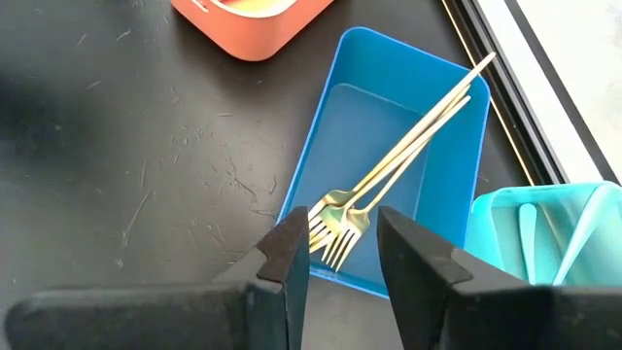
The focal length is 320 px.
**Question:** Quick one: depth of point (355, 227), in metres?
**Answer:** 0.262 metres

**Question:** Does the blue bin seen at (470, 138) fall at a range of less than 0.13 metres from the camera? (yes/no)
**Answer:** no

